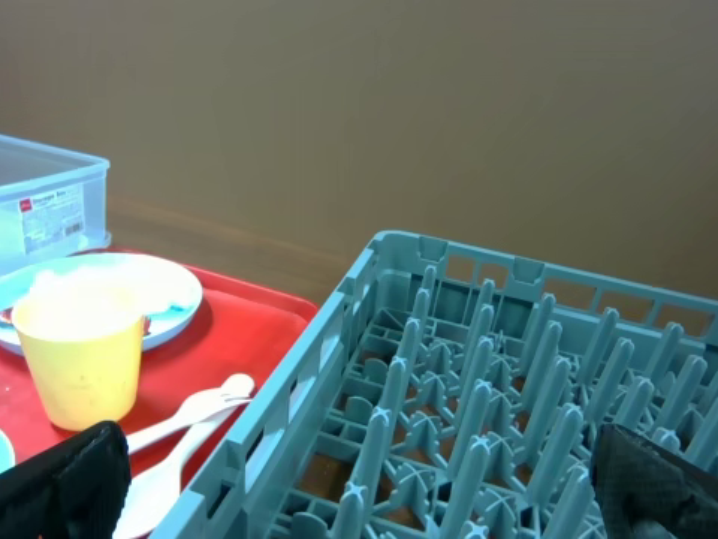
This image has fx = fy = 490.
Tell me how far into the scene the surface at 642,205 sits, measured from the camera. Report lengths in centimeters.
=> Close to 53.1 cm.
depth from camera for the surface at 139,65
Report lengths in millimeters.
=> Close to 662 mm.
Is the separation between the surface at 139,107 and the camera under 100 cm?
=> Yes
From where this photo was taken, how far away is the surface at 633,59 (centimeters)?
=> The camera is 48.3 cm from the surface at 633,59.
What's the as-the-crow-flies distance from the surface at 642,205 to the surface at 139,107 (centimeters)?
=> It comes to 66.3 cm.
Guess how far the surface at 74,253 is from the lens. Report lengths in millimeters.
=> About 538 mm from the camera.
